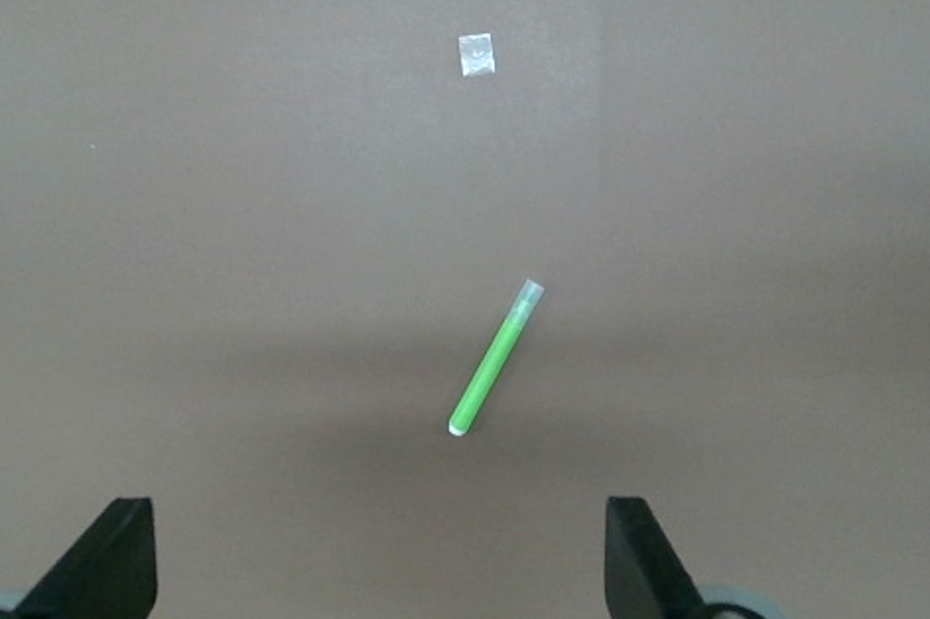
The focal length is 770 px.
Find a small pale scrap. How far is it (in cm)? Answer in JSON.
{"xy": [473, 48], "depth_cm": 56.5}
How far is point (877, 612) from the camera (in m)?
0.584
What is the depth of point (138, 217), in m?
0.585
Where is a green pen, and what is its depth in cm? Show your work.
Position in the image: (509, 334)
Opposite edges: (453, 434), (536, 282)
Span in the image = √((536 − 453)² + (434 − 282)²) = 173 px
Actual span ≈ 13.1 cm
Depth = focal length × actual span / span in the image = 770 × 13.1 / 173 = 58.3 cm
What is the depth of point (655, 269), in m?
0.572
